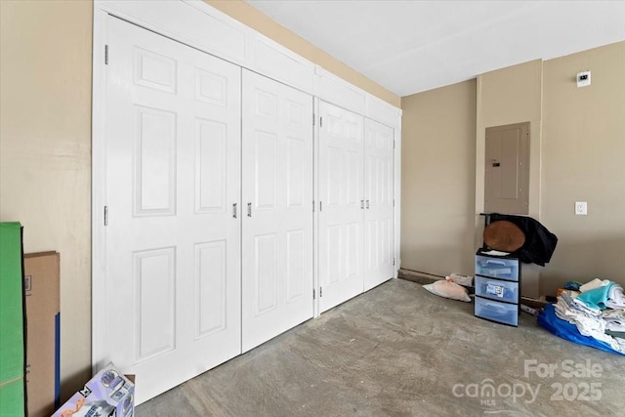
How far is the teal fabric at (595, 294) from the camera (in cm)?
228.3
